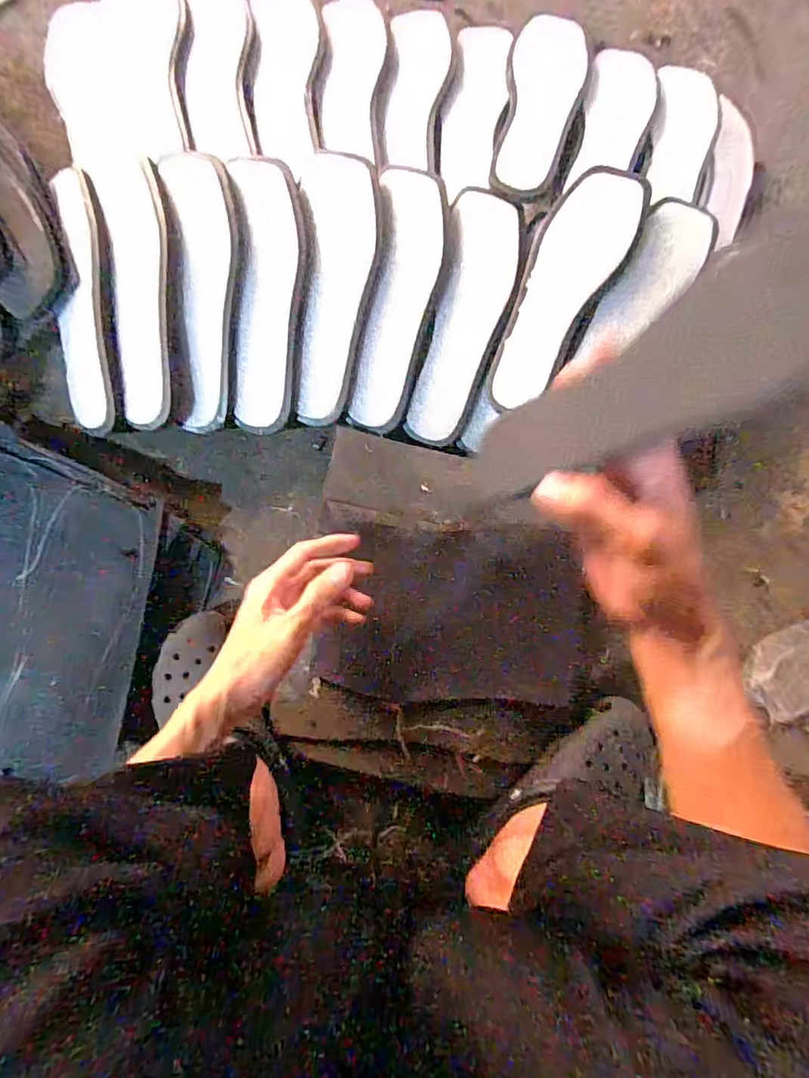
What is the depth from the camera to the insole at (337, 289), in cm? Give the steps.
Edge pixels: (335, 153), (331, 424)
Actual span parallel to the image plane ≈ 27.2 cm
Span in the image = √((335 - 331)² + (424 - 153)²) = 271 px
Focal length ≈ 520 px
Distance = focal length · actual span / span in the image = 520 · 27.2 / 271 = 52.2 cm
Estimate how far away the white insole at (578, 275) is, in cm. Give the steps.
Edge pixels: (632, 176), (492, 405)
Actual span parallel to the image plane ≈ 26.9 cm
Span in the image = √((632 - 492)² + (405 - 176)²) = 268 px
Distance = focal length · actual span / span in the image = 520 · 26.9 / 268 = 52.2 cm
